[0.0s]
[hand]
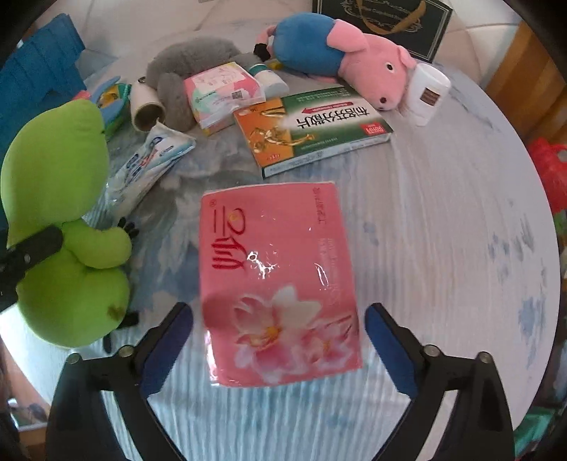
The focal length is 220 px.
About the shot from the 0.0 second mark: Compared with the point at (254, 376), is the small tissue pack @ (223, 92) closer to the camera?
no
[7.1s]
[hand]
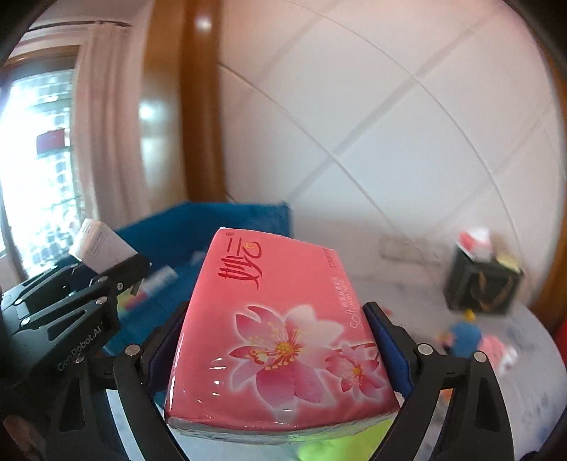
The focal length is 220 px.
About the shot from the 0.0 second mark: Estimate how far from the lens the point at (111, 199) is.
about 0.193 m
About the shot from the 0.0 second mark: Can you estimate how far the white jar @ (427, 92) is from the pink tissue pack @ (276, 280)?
about 0.254 m
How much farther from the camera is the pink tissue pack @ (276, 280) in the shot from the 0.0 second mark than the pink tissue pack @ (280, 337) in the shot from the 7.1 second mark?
0.030 m
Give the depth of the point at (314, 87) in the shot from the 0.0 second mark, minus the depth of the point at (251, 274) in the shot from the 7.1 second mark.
0.112 m
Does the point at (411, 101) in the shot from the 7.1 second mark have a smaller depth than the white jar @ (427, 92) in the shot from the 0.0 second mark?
no
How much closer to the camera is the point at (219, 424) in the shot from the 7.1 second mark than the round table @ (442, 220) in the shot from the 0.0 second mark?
0.123 m
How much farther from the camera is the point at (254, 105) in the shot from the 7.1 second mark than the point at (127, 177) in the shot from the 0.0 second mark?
0.530 m
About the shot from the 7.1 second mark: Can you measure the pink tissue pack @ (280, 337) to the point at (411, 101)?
about 0.770 m
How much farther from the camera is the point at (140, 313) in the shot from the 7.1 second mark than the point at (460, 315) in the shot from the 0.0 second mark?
0.068 m
